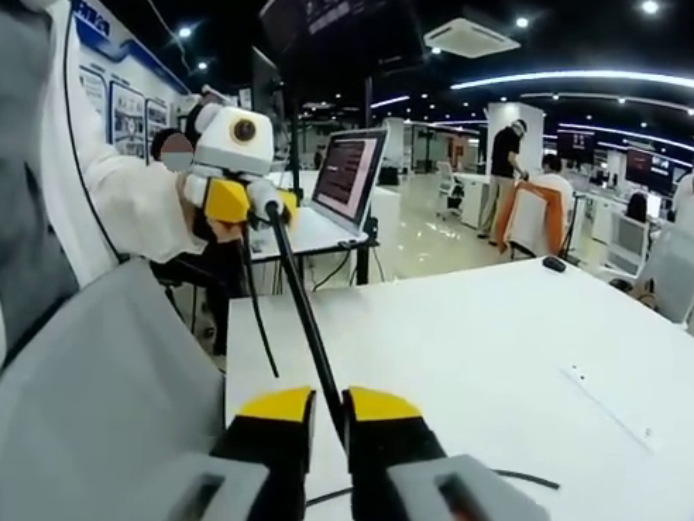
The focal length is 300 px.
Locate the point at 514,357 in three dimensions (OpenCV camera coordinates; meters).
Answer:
(0.321, 0.185, 0.482)

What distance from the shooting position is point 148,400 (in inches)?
10.16

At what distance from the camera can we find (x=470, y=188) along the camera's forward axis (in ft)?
12.939

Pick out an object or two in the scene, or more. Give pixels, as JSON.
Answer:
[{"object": "cable gland", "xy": [265, 209]}]

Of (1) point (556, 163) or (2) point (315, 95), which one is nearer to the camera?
(2) point (315, 95)

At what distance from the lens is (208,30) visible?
267.8 cm

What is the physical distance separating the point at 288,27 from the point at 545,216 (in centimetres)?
246.1

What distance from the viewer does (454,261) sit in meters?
2.964

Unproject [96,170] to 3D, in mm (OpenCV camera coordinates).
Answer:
(-304, -110, 254)

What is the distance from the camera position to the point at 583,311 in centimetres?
61.1

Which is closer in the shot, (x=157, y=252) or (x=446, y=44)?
(x=157, y=252)

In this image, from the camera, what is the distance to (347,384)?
1.444 feet

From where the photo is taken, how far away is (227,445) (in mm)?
62

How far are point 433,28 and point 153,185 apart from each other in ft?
10.913

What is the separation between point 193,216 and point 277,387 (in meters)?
0.286

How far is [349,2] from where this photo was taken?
0.437 metres

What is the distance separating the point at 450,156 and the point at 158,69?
16.705 feet

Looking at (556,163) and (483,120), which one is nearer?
(556,163)
